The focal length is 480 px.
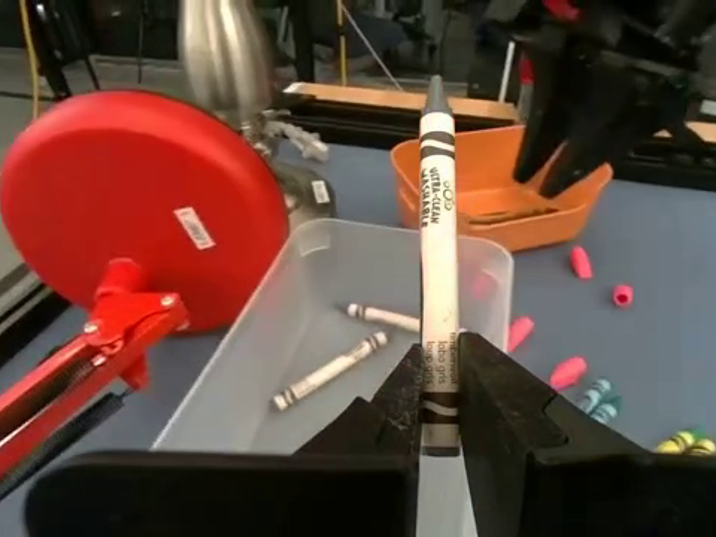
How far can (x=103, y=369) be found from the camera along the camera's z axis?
21.3 cm

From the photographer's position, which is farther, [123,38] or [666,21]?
[123,38]

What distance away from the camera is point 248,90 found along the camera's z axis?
0.311 m

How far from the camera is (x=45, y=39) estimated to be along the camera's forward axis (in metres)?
2.420

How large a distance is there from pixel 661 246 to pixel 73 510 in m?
0.426

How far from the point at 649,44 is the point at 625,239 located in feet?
0.588

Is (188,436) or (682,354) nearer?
(188,436)

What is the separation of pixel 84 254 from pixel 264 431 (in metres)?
0.137

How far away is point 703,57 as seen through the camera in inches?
8.28

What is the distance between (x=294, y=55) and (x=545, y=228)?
6.367ft

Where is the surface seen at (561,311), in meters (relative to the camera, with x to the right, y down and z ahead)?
(0.138, 0.029, 0.320)

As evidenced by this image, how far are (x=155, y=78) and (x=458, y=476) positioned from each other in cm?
361.1

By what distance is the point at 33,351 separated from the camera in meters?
0.303

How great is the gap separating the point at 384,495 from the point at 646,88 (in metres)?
0.261

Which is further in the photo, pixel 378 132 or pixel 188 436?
pixel 378 132

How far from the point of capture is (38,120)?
23.0 centimetres

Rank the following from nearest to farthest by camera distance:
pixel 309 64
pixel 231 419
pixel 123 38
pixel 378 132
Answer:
pixel 231 419
pixel 378 132
pixel 309 64
pixel 123 38

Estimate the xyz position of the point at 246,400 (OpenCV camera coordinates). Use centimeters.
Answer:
(-5.5, 6.6, 24.2)

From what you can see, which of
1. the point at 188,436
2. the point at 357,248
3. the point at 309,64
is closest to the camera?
the point at 188,436

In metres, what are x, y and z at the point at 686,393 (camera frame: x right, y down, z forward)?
(0.188, 0.071, 0.266)

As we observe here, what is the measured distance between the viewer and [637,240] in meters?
0.377

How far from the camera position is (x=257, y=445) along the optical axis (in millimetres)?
250

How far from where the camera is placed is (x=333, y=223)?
0.294 meters
